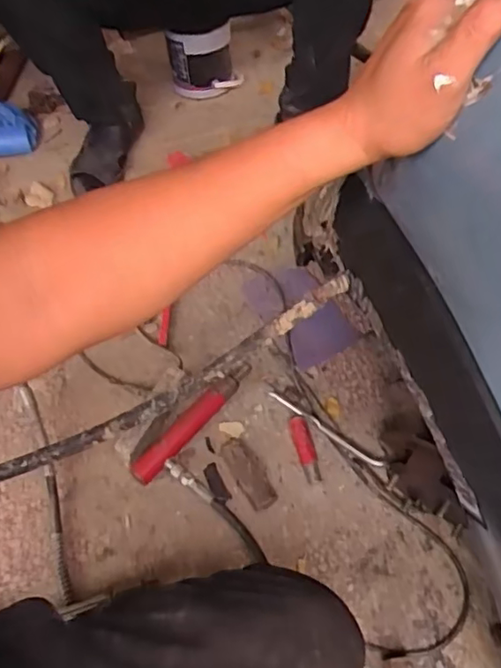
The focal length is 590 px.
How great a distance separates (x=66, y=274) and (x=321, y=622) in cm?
43.1

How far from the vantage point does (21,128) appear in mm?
1359

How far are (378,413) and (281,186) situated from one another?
0.669 metres

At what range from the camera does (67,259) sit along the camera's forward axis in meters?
0.369

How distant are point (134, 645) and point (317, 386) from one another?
0.589 metres

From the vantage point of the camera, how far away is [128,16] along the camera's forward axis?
1113mm

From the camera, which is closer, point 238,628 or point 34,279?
point 34,279

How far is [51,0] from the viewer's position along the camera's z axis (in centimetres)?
104.0

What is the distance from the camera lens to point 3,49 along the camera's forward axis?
1.577 m

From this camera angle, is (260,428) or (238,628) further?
(260,428)

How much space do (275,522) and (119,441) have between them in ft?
0.895

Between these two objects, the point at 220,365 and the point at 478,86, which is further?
the point at 220,365

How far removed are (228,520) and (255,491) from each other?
0.197 ft

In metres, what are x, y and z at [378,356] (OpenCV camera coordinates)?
(0.233, 0.040, 1.072)

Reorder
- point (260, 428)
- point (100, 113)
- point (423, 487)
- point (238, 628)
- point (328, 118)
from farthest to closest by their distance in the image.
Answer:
point (100, 113), point (260, 428), point (423, 487), point (238, 628), point (328, 118)

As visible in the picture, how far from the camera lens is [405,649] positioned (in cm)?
81.0

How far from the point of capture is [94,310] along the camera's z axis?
379 mm

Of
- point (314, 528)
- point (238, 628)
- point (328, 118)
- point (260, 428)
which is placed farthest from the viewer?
point (260, 428)

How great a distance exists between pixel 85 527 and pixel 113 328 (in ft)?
2.046

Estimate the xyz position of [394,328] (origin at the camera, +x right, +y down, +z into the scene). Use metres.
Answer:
(0.120, -0.004, 0.490)

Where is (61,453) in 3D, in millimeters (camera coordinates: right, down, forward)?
(-216, 136, 672)

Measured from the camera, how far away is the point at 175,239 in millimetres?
388

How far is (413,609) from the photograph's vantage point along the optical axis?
84.1 centimetres
